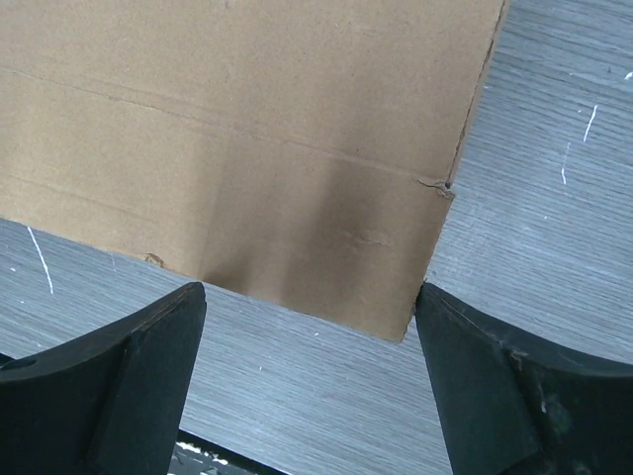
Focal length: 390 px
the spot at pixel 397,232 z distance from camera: 5.2 in
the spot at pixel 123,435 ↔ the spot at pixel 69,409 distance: 0.9 in
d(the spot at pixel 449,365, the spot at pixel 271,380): 6.2 in
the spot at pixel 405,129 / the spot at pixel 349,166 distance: 0.8 in
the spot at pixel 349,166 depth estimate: 5.1 in
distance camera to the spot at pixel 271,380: 9.7 in
